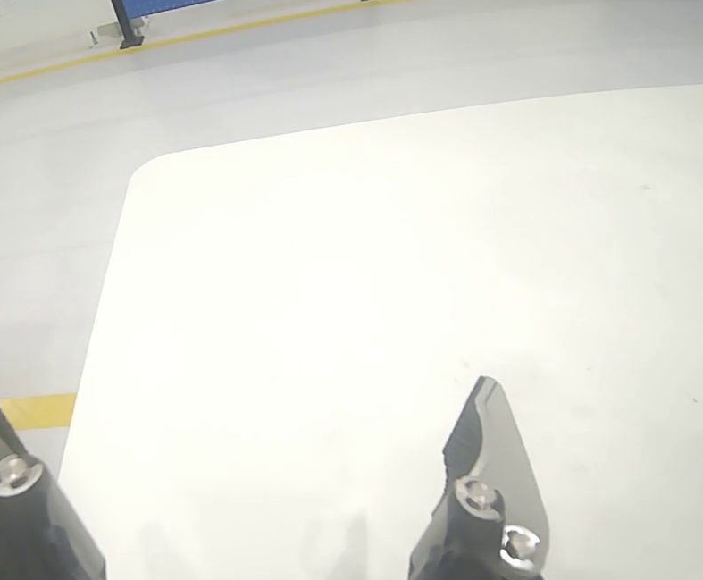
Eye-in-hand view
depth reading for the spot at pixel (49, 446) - 918mm
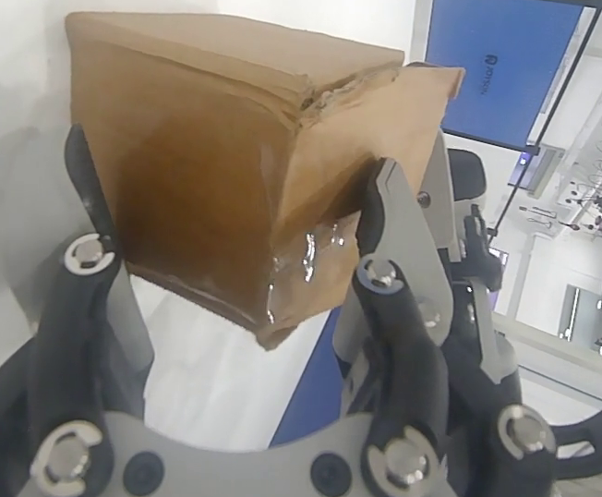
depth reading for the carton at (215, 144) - 102mm
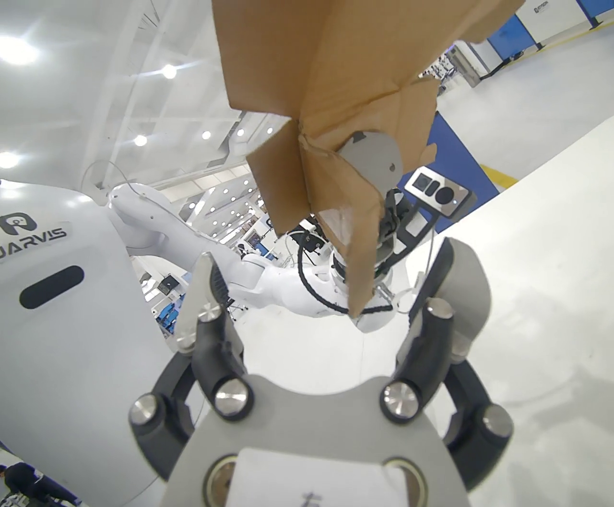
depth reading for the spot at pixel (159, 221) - 448mm
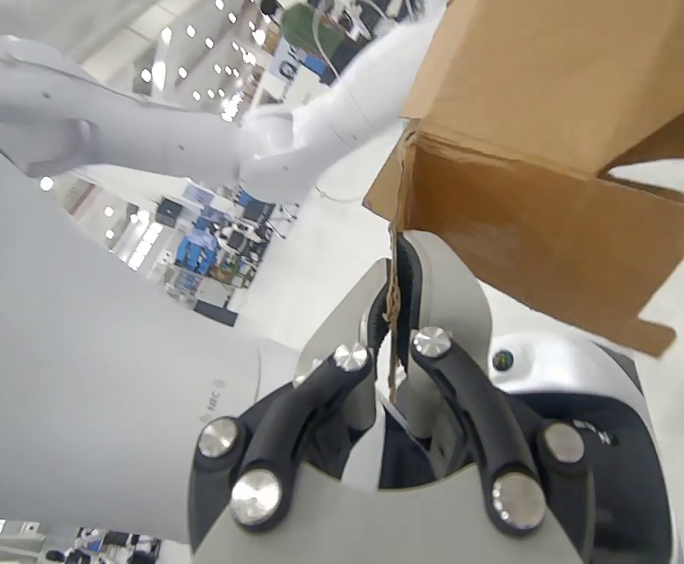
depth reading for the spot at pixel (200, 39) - 5543mm
